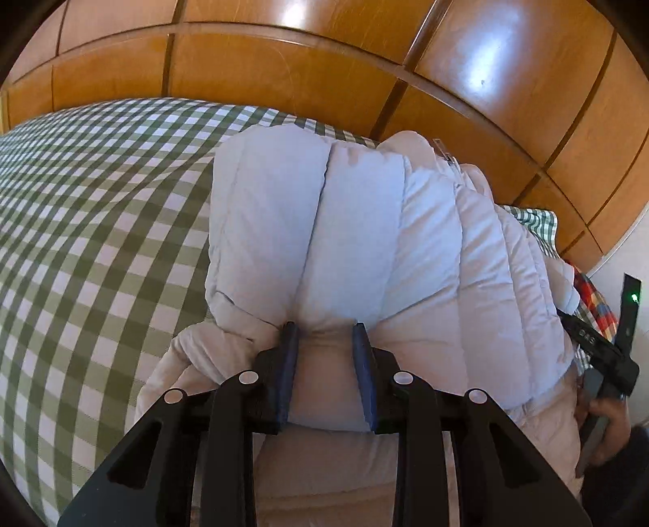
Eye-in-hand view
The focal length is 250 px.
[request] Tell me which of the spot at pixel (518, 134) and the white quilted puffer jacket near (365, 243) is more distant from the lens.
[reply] It's the spot at pixel (518, 134).
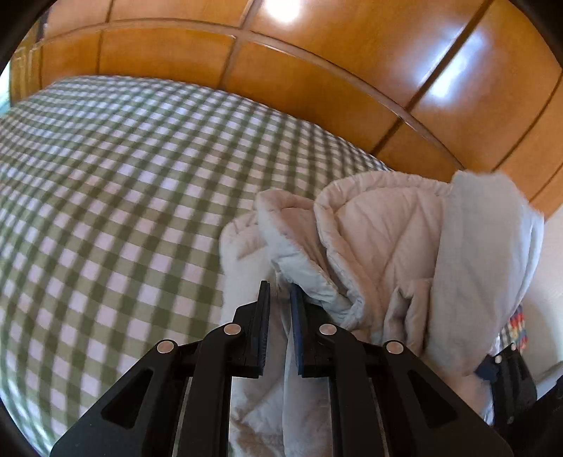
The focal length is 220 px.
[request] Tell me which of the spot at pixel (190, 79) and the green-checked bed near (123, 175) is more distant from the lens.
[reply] It's the spot at pixel (190, 79).
